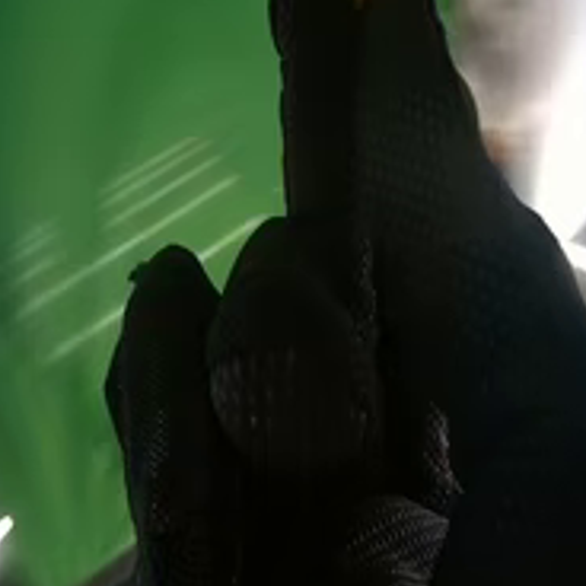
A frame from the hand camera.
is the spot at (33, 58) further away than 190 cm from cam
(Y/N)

N.

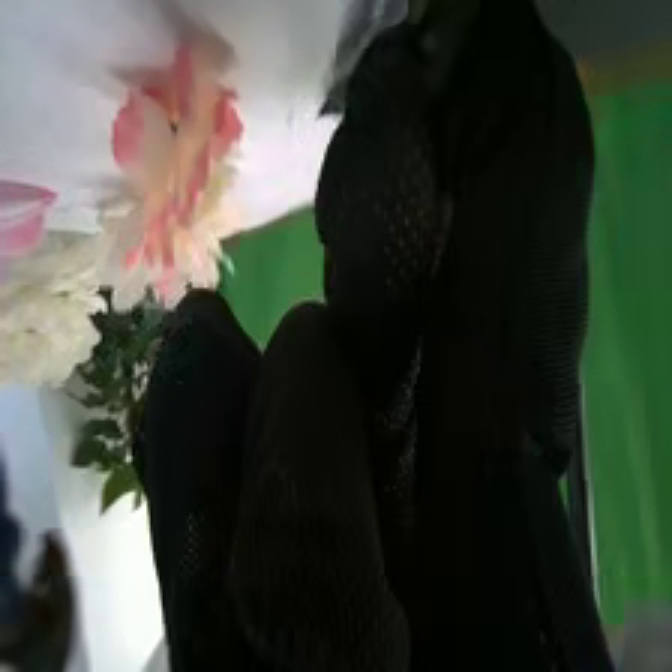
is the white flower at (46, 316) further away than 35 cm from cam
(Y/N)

N.

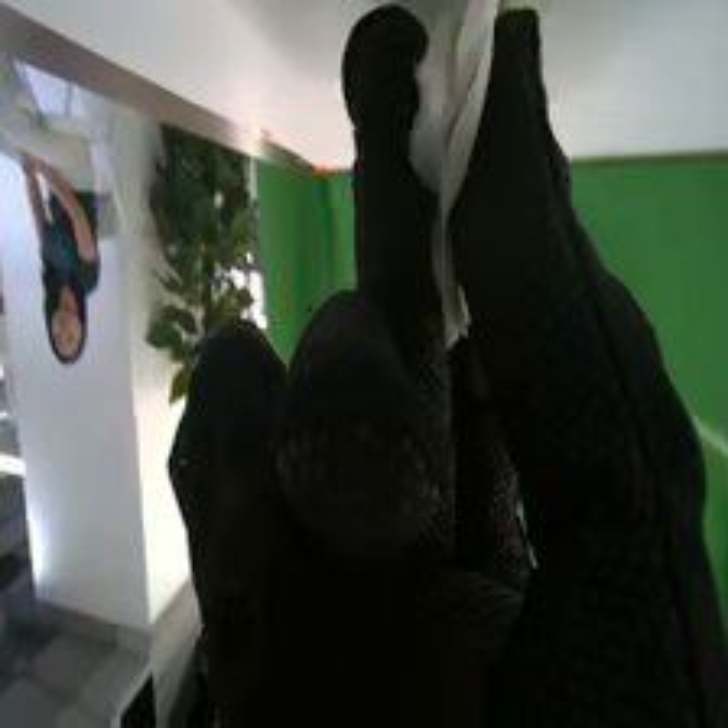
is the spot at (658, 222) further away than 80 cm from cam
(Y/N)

Y.

